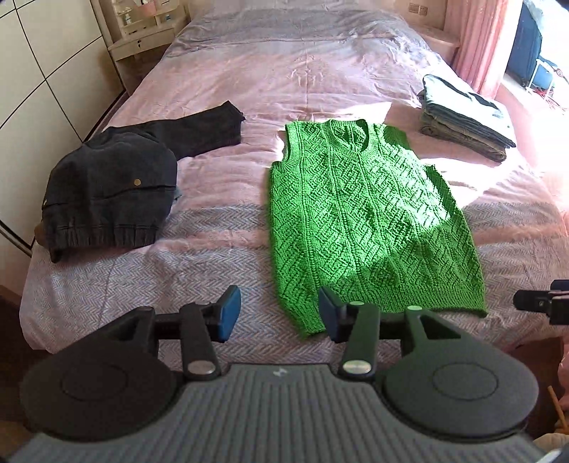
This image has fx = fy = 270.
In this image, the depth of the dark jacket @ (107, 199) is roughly 45.7 cm.
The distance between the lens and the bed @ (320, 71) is 86.0 cm.
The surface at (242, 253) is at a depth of 45.3 cm.
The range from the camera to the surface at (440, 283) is 38.5 cm.
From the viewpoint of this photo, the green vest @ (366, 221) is 48.5 cm away.
